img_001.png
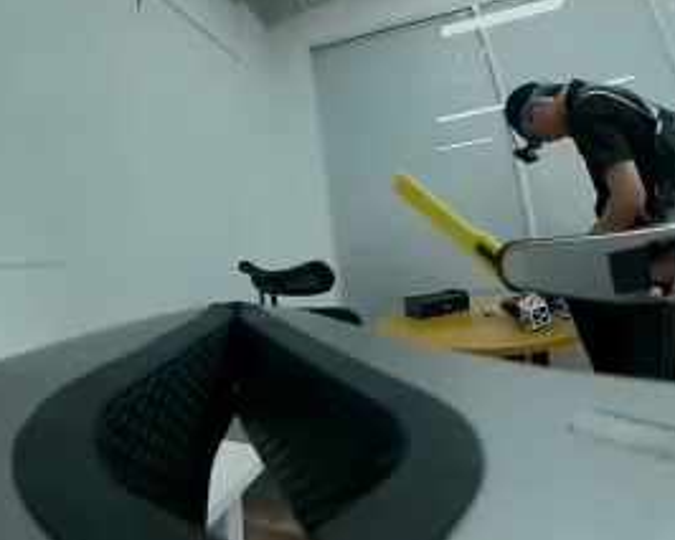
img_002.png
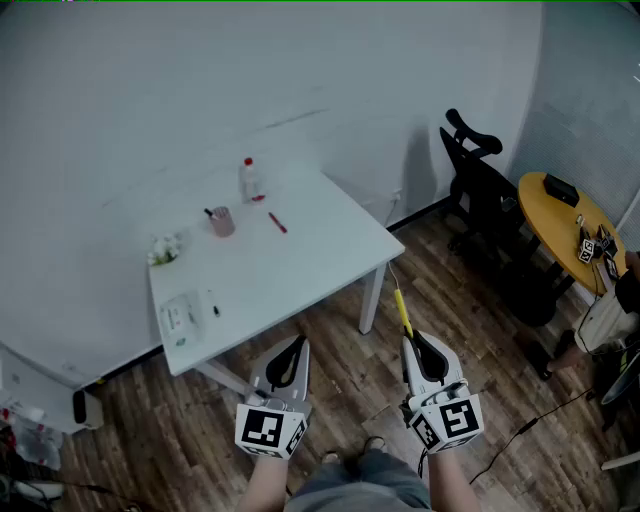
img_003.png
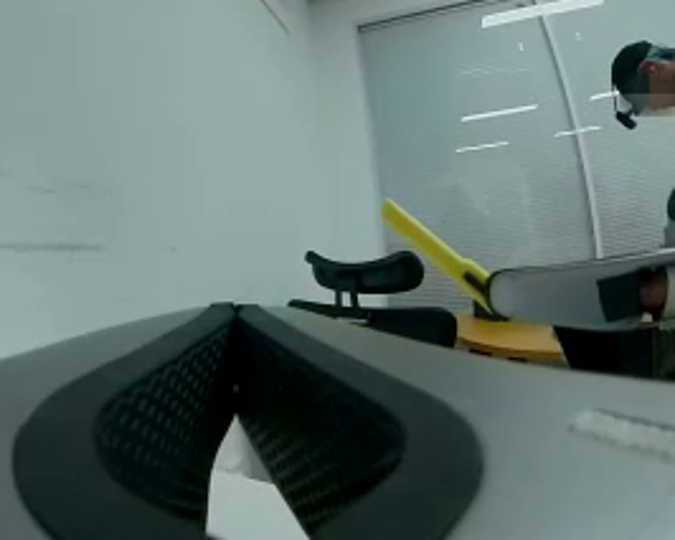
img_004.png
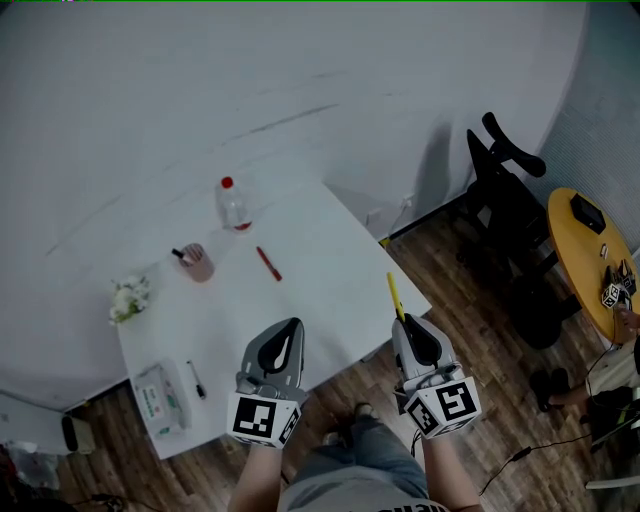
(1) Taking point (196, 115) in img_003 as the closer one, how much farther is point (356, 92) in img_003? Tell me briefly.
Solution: 107 cm.
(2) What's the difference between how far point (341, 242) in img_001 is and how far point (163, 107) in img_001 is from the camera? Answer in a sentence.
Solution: My estimate is 103 cm.
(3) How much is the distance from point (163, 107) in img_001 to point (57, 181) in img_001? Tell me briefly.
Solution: Best guess: 55 cm.
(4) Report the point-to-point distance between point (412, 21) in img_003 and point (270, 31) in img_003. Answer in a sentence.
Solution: I'd say 97 cm.
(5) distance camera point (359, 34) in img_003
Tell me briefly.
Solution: 195 cm from the camera.
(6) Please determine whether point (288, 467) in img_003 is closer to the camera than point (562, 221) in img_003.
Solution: Yep
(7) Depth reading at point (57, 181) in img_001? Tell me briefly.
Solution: Somewhere near 78 cm.
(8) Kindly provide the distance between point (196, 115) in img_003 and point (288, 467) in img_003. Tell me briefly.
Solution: Around 97 cm.
